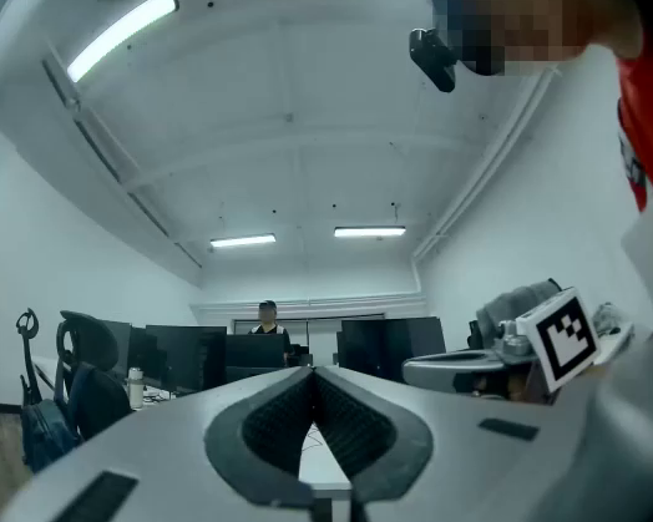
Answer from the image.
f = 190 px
depth of pixel (328,332)
Reply in plain English.

The distance between the camera and pixel (328,332) comes out to 384 cm.

which is nearer, pixel (212,270) or the person located at (267,318)
Reply in plain English.

For pixel (212,270) versus the person located at (267,318), closer to the camera is the person located at (267,318).

distance from camera to pixel (290,186)? Reply in plain English.

From the lens, pixel (290,186) is about 278 cm away.

